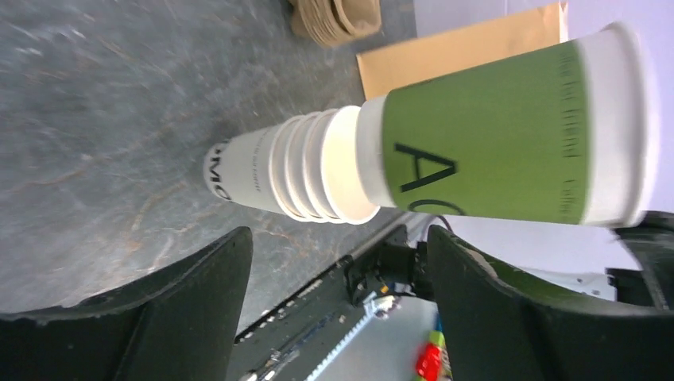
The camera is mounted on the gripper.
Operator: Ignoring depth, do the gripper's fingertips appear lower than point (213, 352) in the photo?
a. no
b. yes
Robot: a. no
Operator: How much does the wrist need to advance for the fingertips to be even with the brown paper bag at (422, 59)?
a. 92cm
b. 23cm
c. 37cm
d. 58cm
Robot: c. 37cm
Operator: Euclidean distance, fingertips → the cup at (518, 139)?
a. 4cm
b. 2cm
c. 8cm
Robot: c. 8cm
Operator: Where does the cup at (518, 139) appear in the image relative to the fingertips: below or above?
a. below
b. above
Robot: b. above
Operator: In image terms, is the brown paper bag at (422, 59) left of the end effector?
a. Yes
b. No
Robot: b. No
